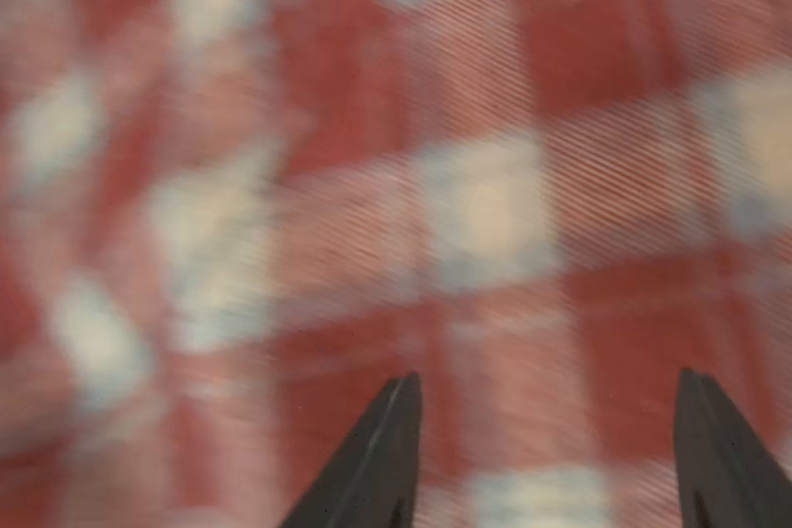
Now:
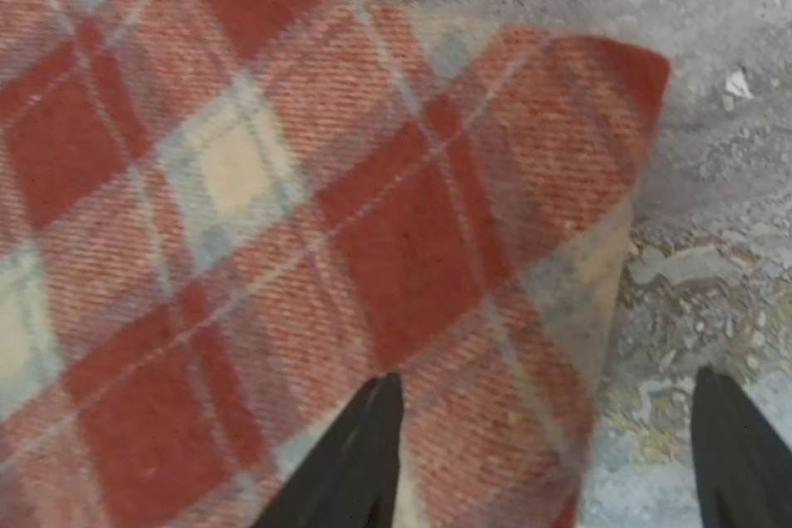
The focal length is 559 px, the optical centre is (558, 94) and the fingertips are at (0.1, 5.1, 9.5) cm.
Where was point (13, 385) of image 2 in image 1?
[491, 259]
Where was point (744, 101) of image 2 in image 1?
out of view
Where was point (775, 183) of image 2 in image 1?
out of view
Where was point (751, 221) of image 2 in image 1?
out of view
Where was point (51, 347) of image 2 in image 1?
[549, 242]
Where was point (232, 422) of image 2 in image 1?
[754, 397]
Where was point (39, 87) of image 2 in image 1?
out of view
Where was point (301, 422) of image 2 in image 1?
out of view
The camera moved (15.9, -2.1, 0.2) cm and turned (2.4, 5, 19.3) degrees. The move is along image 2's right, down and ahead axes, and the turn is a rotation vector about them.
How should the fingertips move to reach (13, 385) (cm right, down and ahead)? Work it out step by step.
Match in image 1: (491, 259)
Lens distortion: small
Without the rotation = (491, 259) rotated by (-2.4, -5, -19.3) degrees = (505, 308)
Shift in x = 505 - 13 = 492 px
Pixels from centre = 505 - 558 = -53 px
Depth = (focal length * move right - pixels from centre * move ahead) / shift = (559 * 15.9 - (-53) * 0.2) / 492 = (8888.1 - (-10.6)) / 492 = 8898.7 / 492 = 18.1 cm
Right of the camera ≈ -17.7 cm
Down from the camera ≈ 8.9 cm
Offset = (right, down, depth) - fingertips = (-17.7, 8.9, 18.1) - (0.1, 5.1, 9.5) = (-17.8, 3.8, 8.6) cm
Would closing now pinch that exact spot? no
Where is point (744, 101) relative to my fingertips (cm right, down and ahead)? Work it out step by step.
Match in image 1: out of view, so can't triangulate
Estimated depth ≈ 14.1 cm
Right of the camera = (x - centre x) * depth / focal length = (744 - 558) * 14.1 / 559 = 4.7 cm
Down from the camera = (y - centre y) * depth / focal length = (101 - 94) * 14.1 / 559 = 0.2 cm
Offset = (right, down, depth) - fingertips = (4.7, 0.2, 14.1) - (0.1, 5.1, 9.5) = (4.6, -4.9, 4.6) cm
Would closing now pinch that exact spot? no
